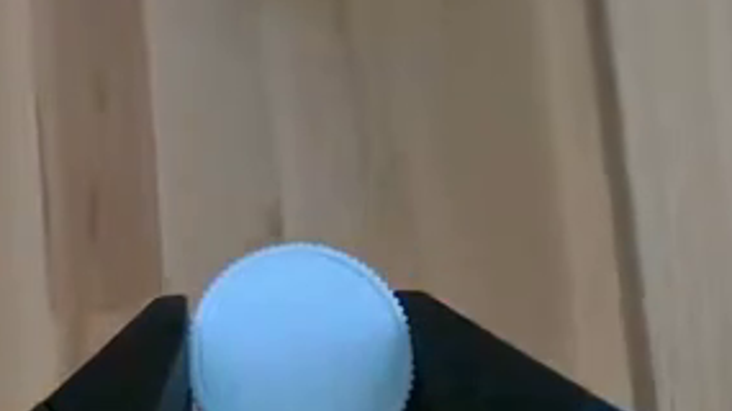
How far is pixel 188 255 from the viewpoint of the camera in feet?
0.945

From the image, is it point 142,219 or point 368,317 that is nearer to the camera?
point 368,317

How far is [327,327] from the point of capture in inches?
3.79

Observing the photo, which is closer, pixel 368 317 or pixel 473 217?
pixel 368 317

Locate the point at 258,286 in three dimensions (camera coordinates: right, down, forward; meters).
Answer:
(-0.013, 0.009, 0.097)

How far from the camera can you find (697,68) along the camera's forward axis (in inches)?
11.34

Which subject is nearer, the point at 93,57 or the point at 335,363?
the point at 335,363

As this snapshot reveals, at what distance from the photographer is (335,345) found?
9.6 centimetres

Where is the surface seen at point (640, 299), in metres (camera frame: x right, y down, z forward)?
(0.086, 0.030, 0.286)

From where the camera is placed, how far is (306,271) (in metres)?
0.099

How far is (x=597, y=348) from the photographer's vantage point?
11.26 inches

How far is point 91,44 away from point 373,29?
10.2 cm

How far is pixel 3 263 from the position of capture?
288 mm

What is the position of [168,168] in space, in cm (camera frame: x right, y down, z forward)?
(-7.1, -1.3, 28.9)

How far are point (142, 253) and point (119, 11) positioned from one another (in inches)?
3.47

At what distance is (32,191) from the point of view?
0.289m

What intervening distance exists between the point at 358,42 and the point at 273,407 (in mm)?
213

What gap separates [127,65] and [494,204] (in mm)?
137

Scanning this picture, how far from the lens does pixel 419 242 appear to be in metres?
0.287

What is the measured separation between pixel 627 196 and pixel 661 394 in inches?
2.50

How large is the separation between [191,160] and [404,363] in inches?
8.18
